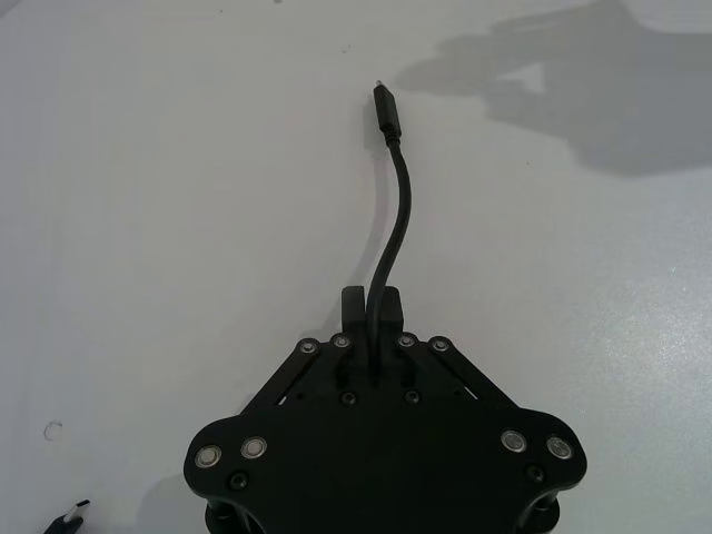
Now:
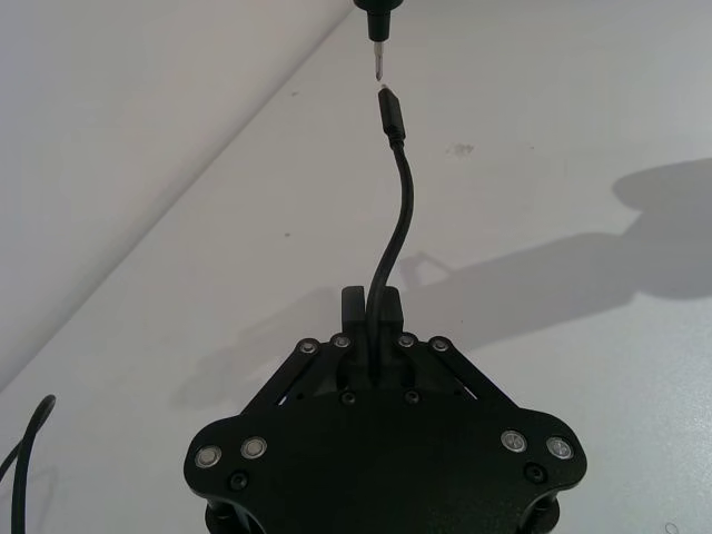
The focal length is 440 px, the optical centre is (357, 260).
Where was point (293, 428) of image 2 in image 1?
on the gripper
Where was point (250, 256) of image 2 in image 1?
[226, 26]
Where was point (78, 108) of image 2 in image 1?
out of view
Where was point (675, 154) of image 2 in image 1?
out of view
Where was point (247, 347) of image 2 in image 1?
[213, 160]
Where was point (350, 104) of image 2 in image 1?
out of view
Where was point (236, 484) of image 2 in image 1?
on the gripper
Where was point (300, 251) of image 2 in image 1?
[304, 32]
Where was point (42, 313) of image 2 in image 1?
out of view
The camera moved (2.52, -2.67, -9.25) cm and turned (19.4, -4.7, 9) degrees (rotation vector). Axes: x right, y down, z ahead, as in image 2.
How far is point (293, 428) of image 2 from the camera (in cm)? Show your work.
In image 1: it moves with the camera, so can't triangulate
Depth ≈ 10.7 cm
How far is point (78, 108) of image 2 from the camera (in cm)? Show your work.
In image 1: out of view, so can't triangulate
Depth ≈ 33.7 cm
